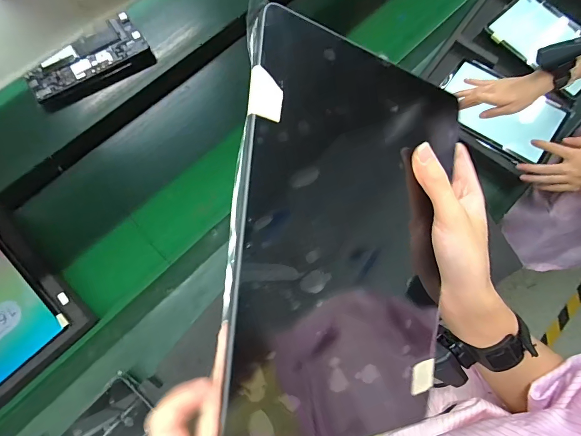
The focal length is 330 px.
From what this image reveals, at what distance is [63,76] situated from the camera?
0.783 metres

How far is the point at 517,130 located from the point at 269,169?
0.907 metres

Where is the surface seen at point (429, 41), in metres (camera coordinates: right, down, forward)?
(0.337, -0.421, 0.805)

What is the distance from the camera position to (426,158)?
0.226 metres

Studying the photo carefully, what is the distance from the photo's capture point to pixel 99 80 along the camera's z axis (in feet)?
2.594

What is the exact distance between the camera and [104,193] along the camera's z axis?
71.7 cm

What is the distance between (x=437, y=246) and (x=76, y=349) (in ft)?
1.966

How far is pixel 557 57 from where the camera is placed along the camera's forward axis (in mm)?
595

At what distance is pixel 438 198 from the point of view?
0.229 metres

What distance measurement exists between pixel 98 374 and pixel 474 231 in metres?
0.614

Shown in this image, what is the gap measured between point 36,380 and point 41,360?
0.106 ft

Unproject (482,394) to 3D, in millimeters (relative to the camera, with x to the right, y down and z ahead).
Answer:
(229, 211, 364)

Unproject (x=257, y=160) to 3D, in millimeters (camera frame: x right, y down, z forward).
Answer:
(-16, -29, 178)

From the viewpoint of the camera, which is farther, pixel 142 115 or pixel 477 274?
pixel 142 115

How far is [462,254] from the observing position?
8.94 inches

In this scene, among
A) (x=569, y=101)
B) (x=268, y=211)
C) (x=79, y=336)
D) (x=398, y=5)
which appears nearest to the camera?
(x=268, y=211)

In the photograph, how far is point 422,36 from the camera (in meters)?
0.816

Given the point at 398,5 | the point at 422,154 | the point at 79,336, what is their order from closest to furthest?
the point at 422,154 → the point at 79,336 → the point at 398,5

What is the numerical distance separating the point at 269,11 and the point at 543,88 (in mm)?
680

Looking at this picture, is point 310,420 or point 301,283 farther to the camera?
point 310,420

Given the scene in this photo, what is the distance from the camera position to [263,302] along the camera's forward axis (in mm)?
179

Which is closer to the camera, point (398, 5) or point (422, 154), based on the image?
point (422, 154)

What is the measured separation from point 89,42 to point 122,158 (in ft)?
1.020
